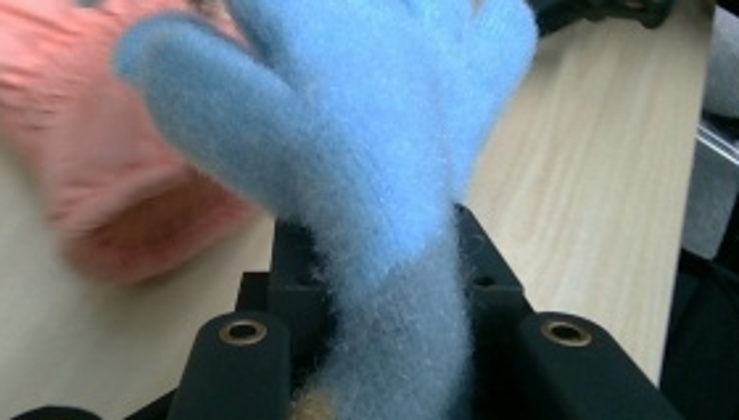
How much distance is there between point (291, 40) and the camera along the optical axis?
9.8 centimetres

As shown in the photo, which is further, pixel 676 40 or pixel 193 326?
pixel 676 40

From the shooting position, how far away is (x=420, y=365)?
8.1 cm

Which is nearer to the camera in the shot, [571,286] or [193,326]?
[193,326]

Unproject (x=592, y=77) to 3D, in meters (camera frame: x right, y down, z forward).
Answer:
(0.110, -0.066, 0.295)

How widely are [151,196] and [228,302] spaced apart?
1.95 inches

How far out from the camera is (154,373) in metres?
0.167

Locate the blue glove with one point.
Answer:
[341, 114]

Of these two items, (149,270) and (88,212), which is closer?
(88,212)

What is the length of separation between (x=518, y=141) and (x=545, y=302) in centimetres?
7.3

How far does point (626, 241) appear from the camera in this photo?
25.6 cm

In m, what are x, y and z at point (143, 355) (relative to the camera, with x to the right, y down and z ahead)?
(-0.068, 0.044, 0.168)

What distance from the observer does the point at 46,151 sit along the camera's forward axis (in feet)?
0.472

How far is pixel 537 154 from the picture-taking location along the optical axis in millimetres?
259

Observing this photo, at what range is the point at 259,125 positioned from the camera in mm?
89

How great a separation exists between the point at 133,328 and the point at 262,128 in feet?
0.358

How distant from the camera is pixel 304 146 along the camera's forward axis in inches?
3.48

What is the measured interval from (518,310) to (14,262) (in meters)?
0.151
